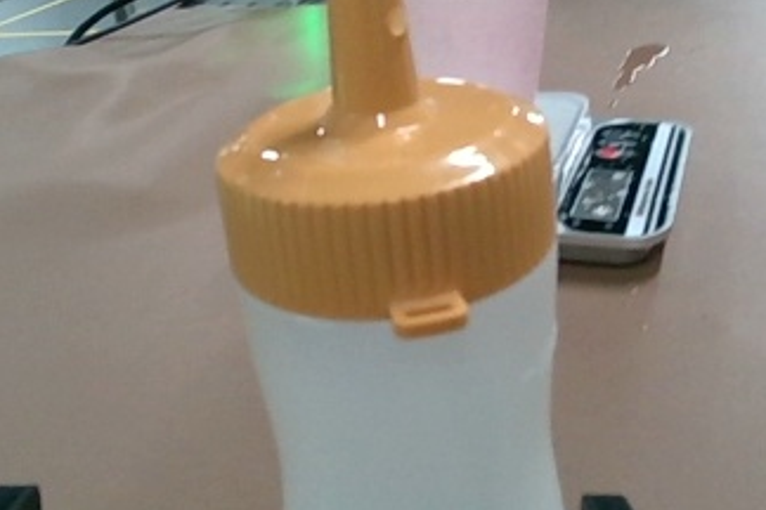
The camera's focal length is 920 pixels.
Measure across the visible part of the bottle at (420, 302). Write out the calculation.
True size ~ 4.7 cm
Endpoints: (247, 318), (553, 290)
Size in the image = sqrt((553 - 247)**2 + (318 - 290)**2) = 307 px
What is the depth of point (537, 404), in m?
0.144
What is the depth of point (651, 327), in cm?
36.2
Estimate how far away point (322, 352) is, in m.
0.130
